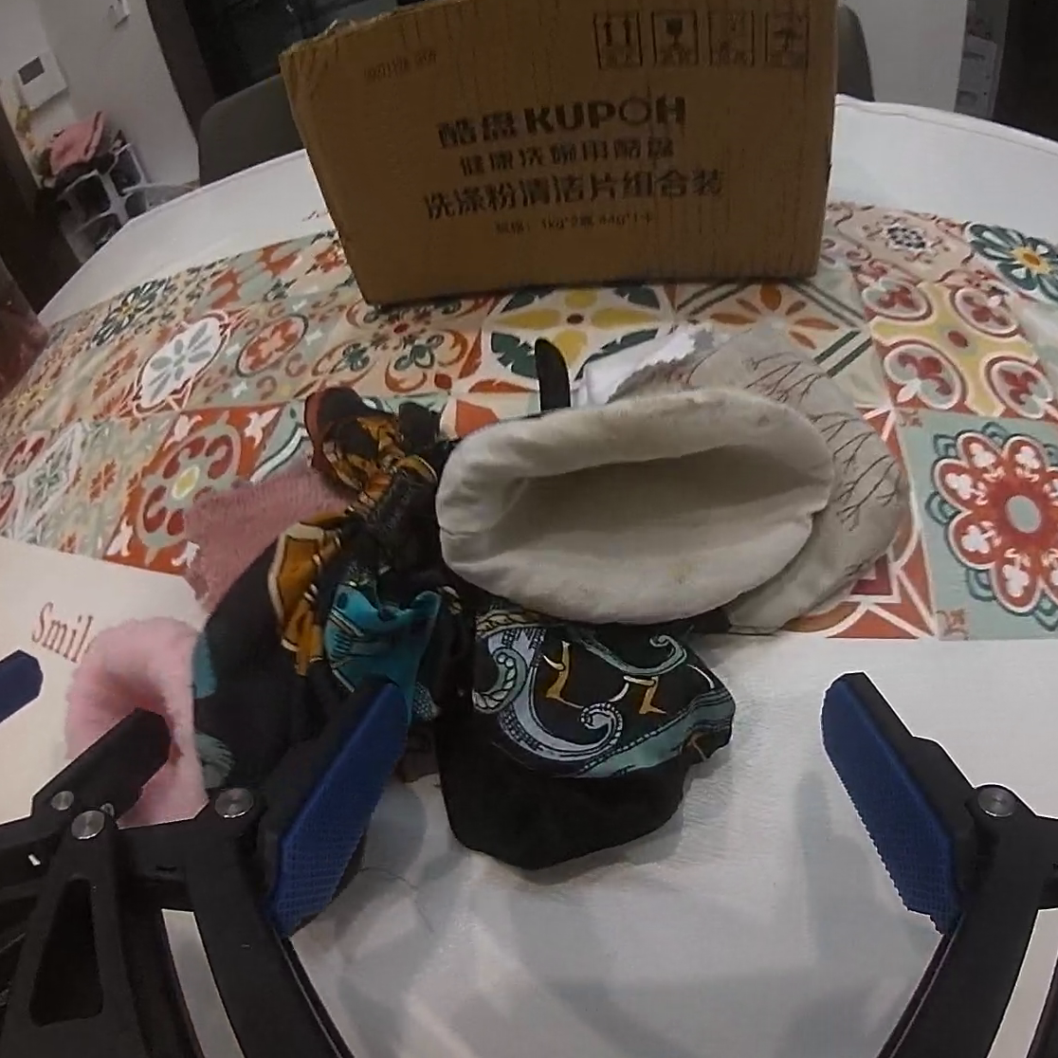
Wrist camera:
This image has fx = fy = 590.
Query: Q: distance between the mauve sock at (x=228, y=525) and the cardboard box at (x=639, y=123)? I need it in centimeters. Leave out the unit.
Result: 21.6
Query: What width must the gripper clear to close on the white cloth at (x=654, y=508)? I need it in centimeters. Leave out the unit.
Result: 5.2
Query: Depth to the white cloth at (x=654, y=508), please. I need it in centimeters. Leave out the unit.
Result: 14.3
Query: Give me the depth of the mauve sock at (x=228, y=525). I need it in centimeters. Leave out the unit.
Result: 17.0
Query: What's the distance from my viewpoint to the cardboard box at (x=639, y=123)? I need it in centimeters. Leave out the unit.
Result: 19.5
